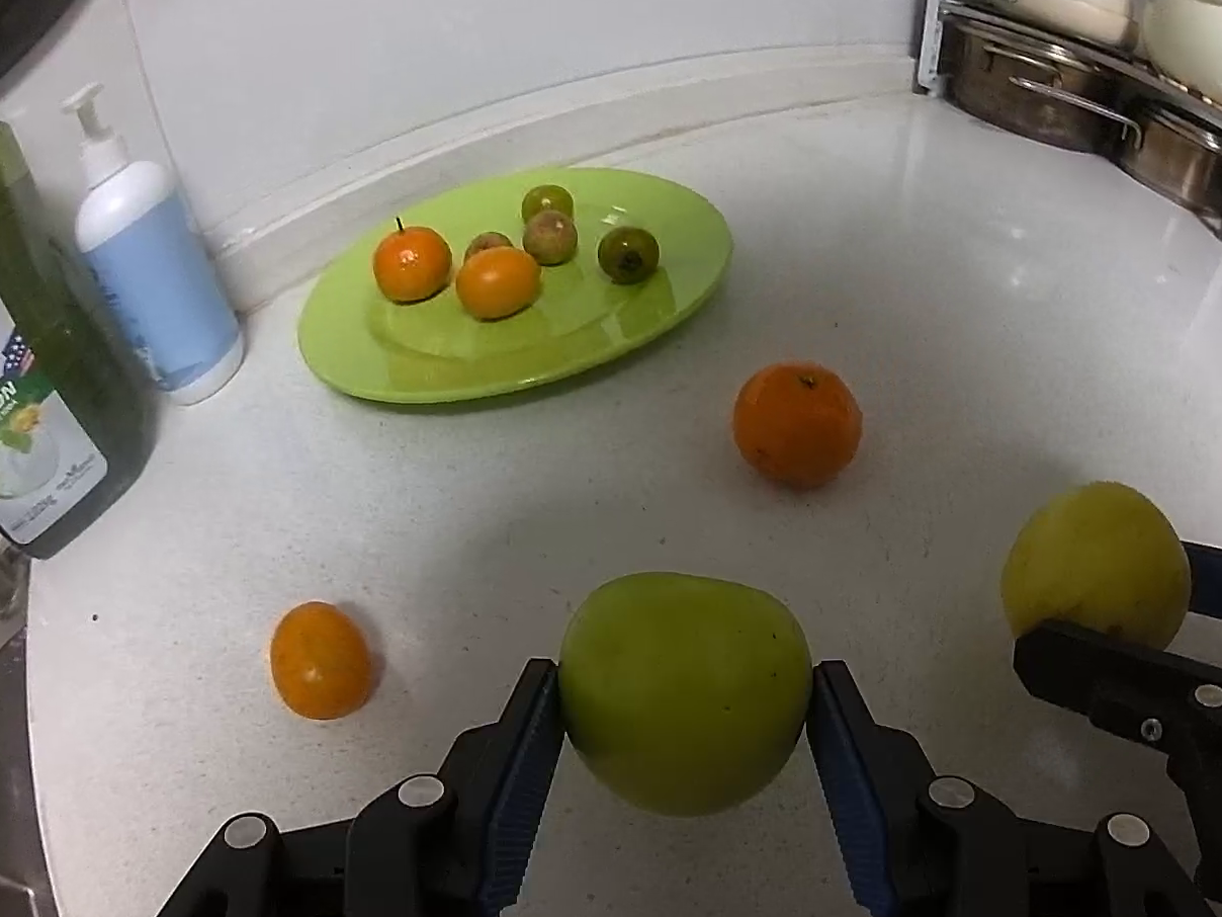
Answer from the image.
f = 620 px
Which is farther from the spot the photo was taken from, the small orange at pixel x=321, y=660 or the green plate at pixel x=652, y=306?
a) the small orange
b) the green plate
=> b) the green plate
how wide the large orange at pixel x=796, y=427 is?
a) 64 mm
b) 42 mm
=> b) 42 mm
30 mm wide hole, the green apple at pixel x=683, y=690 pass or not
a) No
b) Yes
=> a) No
